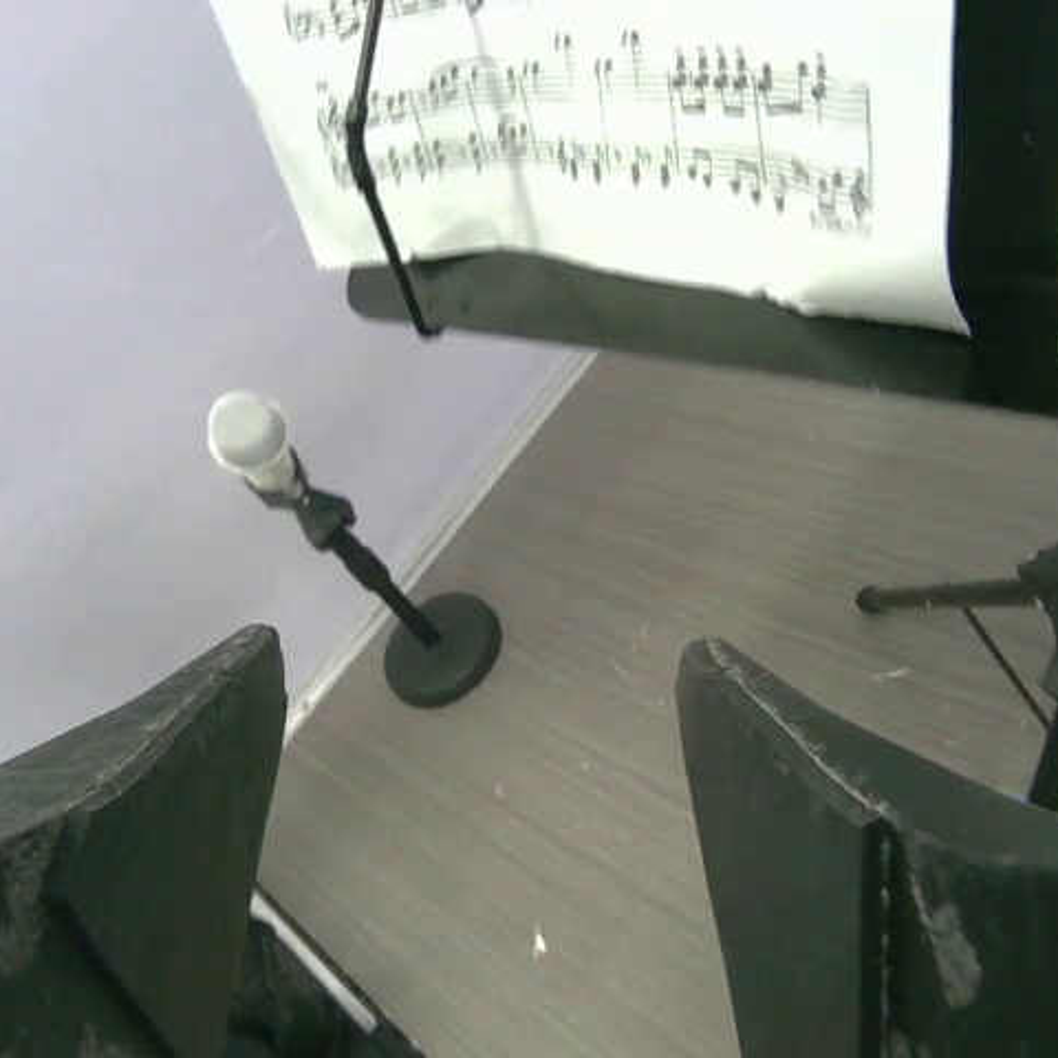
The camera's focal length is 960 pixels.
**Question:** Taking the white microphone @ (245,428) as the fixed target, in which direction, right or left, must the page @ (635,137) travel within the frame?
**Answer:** left

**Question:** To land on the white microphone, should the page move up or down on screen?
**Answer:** down

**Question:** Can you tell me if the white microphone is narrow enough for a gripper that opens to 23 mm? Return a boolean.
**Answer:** false

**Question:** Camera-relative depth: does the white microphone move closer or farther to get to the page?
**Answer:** closer

